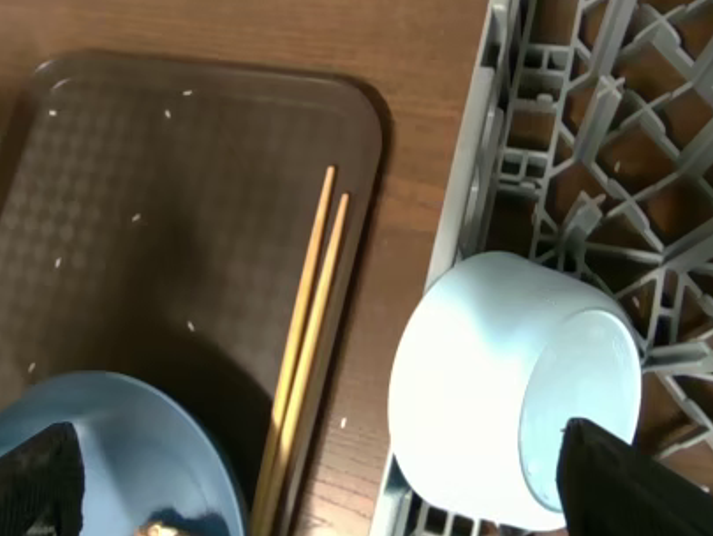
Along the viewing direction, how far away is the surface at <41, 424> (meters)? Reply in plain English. From the viewpoint of this photo, the surface at <41, 424> is 0.345 meters away.
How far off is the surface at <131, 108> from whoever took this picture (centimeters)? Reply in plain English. Relative to the camera, the surface at <131, 108> sits at a depth of 41.3 centimeters.
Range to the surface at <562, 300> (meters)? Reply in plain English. The surface at <562, 300> sits 0.220 meters from the camera.
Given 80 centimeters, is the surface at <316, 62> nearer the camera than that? Yep
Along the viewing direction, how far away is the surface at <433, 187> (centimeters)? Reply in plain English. Relative to the camera, the surface at <433, 187> sits at a depth of 35.3 centimeters.
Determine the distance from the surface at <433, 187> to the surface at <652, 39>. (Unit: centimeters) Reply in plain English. As the crow flies, the surface at <433, 187> to the surface at <652, 39> is 14.8 centimeters.
